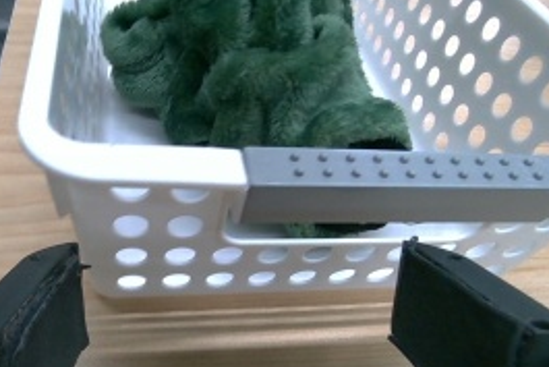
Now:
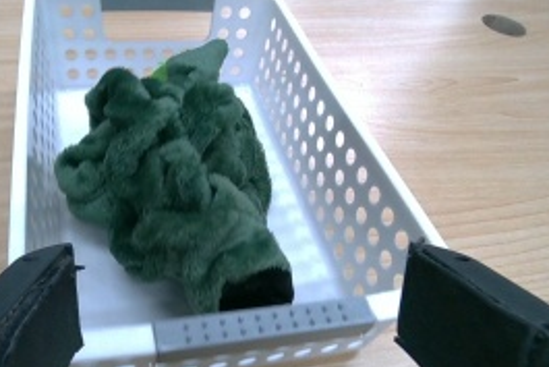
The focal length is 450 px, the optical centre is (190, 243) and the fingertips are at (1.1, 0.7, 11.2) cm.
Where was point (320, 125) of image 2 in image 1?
[439, 4]
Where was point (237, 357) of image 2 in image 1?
[332, 265]
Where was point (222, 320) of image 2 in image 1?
[350, 156]
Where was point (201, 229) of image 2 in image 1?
[306, 62]
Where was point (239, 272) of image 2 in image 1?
[352, 133]
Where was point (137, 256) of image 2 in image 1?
[203, 124]
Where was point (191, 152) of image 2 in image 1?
out of view
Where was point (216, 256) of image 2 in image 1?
[320, 111]
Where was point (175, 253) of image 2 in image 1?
[259, 110]
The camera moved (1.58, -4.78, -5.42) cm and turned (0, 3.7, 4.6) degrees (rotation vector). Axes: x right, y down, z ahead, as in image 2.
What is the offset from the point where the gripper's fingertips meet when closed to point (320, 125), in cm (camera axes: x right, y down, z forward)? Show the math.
Match in image 1: (439, 4)
Lens distortion: small
Corrected for the turn = (439, 4) rotated by (0, -3.7, -4.6) degrees = (383, -6)
Parallax in y = -6 − 125 = -131 px
Pixels from centre = -6 − 243 = -249 px
Depth = (focal length × move down − pixels from centre × move ahead) / parallax = (450 × (-4.78) − (-249) × (-5.42)) / (-131) = (-2151 − 1349.58) / (-131) = -3500.58 / (-131) = 26.7 cm
Right of the camera = (x − centre x) × depth / focal length = (320 − 190) × 26.7 / 450 = 7.7 cm
Down from the camera = (y − centre y) × depth / focal length = (125 − 243) × 26.7 / 450 = -7.0 cm
Offset = (right, down, depth) − fingertips = (7.7, -7.0, 26.7) − (1.1, 0.7, 11.2) = (6.6, -7.7, 15.5) cm
Between the fingers? no
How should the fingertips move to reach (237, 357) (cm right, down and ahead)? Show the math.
Match in image 1: (332, 265)
Lens distortion: small
Corrected for the turn = (332, 265) rotated by (0, -3.7, -4.6) degrees = (302, 255)
Parallax in y = 255 − 357 = -102 px
Pixels from centre = 255 − 243 = 12 px
Depth = (focal length × move down − pixels from centre × move ahead) / parallax = (450 × (-4.78) − 12 × (-5.42)) / (-102) = (-2151 − (-65.04)) / (-102) = -2085.96 / (-102) = 20.5 cm
Right of the camera = (x − centre x) × depth / focal length = (237 − 190) × 20.5 / 450 = 2.1 cm
Down from the camera = (y − centre y) × depth / focal length = (357 − 243) × 20.5 / 450 = 5.2 cm
Offset = (right, down, depth) − fingertips = (2.1, 5.2, 20.5) − (1.1, 0.7, 11.2) = (1.0, 4.5, 9.3) cm
Between the fingers? no
